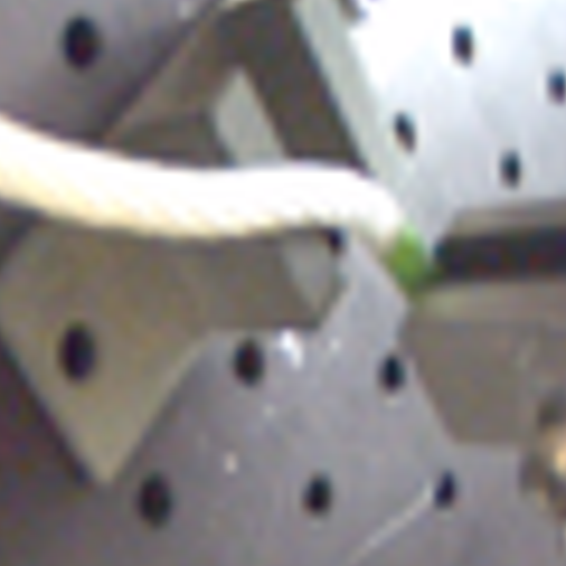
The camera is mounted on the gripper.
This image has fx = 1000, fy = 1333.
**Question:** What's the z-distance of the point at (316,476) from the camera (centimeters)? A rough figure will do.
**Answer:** 17

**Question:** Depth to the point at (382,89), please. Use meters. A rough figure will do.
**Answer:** 0.18

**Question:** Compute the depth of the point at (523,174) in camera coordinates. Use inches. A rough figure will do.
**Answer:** 8

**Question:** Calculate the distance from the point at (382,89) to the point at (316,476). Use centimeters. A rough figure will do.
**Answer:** 5

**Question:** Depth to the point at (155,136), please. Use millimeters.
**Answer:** 136

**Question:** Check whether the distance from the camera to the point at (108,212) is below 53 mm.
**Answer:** Nope.

